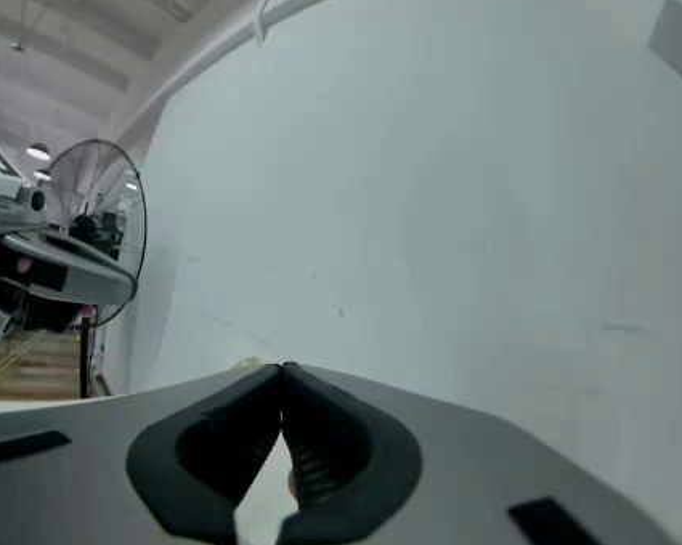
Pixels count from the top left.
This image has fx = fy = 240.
Taking depth into account, the spot at pixel x=162, y=146 and the spot at pixel x=63, y=295 are 62.1 inches apart.
The distance between the lens and the spot at pixel x=506, y=241 is 15.0 inches.
Measured in 3D, the distance from the spot at pixel x=103, y=71 to the spot at pixel x=194, y=153 is 120.4 inches.
The spot at pixel x=345, y=36 and the spot at pixel x=159, y=125 sit about 60.0 inches from each other.
The spot at pixel x=345, y=36 is at a depth of 23.4 inches.
The image puts the spot at pixel x=103, y=71 at a depth of 58.1 inches.
The estimated depth of the spot at pixel x=194, y=153 from the camera is 34.3 inches.
